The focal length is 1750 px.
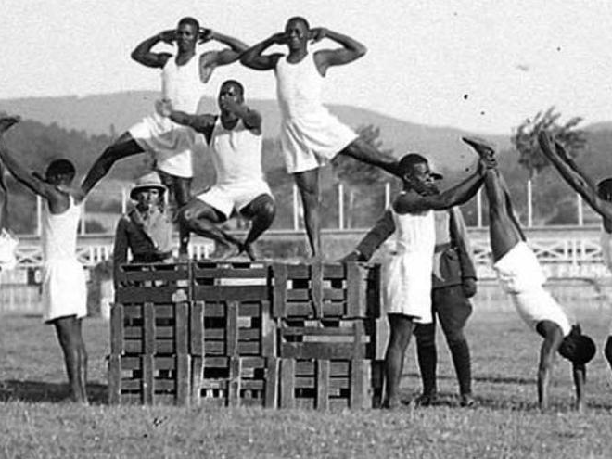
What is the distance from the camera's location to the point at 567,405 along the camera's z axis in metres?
16.5

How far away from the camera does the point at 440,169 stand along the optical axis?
1860cm

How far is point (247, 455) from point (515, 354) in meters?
13.5

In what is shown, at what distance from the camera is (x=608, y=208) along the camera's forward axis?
15.8 m

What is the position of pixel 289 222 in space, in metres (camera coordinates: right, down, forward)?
(-0.71, -0.32, 76.38)

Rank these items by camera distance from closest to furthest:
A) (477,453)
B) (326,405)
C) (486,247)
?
(477,453)
(326,405)
(486,247)

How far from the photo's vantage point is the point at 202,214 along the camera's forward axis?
1637cm

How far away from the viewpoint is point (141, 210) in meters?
16.9

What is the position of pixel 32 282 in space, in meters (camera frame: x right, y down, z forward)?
(-7.87, 1.52, 50.43)

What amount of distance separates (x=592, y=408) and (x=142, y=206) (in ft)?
15.4

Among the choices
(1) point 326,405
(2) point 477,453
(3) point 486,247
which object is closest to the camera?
(2) point 477,453

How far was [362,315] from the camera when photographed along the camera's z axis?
630 inches

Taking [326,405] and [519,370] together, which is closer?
[326,405]

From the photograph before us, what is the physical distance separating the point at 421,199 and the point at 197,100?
8.55 feet

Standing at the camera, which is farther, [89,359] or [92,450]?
[89,359]

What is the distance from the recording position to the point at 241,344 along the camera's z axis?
16.1 m

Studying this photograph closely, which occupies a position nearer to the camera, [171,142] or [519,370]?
[171,142]

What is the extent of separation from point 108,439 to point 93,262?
1537 inches

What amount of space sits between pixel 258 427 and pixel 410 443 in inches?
57.2

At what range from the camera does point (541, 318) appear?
15784mm

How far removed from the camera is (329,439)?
13.4 m

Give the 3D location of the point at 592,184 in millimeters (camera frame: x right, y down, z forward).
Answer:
(2592, -403, 15812)

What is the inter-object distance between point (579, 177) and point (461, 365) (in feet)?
8.00
